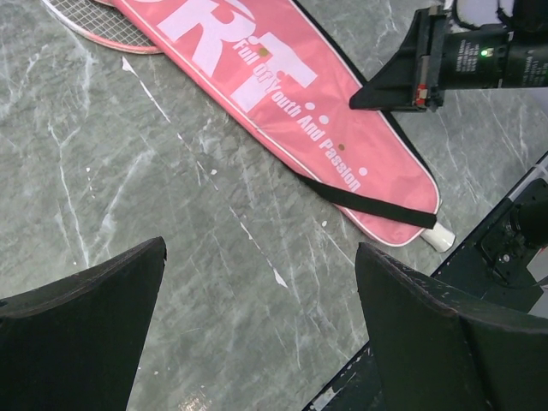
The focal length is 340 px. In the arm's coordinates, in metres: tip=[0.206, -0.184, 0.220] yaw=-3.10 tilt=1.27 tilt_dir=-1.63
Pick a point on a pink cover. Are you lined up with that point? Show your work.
Pink cover: at (255, 53)
Where the gripper would land if it went straight down: (204, 296)
Gap right in the picture ≈ 0.032 m
Gap up in the picture ≈ 0.282 m
Picture right, in the arm's axes = (cos(yaw), sin(yaw)) = (cos(-3.10), sin(-3.10)) = (-0.999, -0.042)
Picture up, in the arm's axes = (-sin(yaw), cos(yaw)) = (0.042, -0.999)
Move = gap right * picture right + gap up * picture up = 0.032 * (-0.999, -0.042) + 0.282 * (0.042, -0.999) = (-0.020, -0.283) m
New position = tip + move = (0.206, -0.184) + (-0.020, -0.283) = (0.186, -0.467) m
Distance to move = sqrt((-0.020)^2 + (-0.283)^2) = 0.284 m
Lined up (within 0.02 m)? 0.284 >= 0.02, so no
